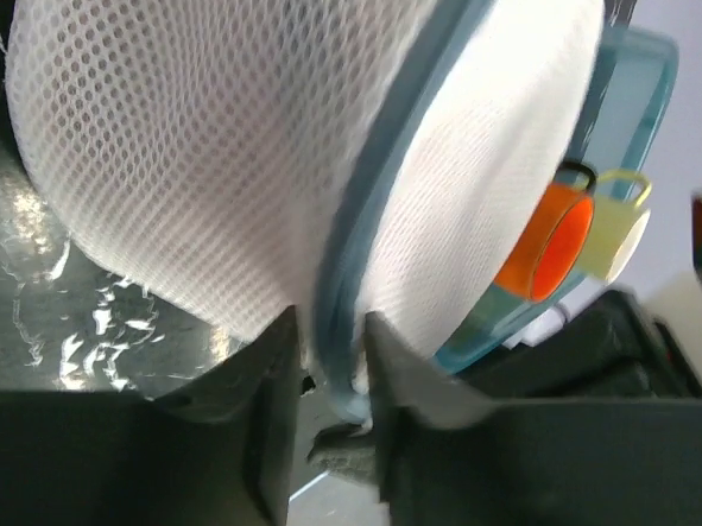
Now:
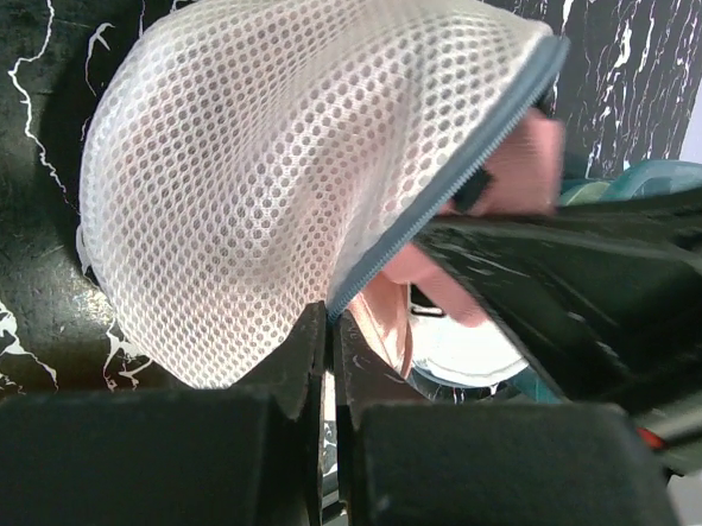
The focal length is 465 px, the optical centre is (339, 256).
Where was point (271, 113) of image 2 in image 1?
out of view
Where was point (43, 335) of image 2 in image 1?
out of view
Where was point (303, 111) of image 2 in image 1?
out of view
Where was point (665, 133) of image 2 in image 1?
out of view
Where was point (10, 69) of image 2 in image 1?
out of view
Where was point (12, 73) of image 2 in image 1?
out of view
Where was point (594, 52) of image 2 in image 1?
out of view
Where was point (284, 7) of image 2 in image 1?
out of view
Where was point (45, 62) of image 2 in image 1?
out of view
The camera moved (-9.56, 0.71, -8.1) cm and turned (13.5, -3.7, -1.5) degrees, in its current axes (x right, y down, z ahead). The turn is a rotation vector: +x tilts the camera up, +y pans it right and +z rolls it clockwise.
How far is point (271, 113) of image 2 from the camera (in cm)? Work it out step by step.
Same point in image 1: out of view, so can't triangulate
Depth by eye ≈ 14.0 cm
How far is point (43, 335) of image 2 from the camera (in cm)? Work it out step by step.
Same point in image 1: out of view, so can't triangulate
Depth by eye ≈ 19.1 cm
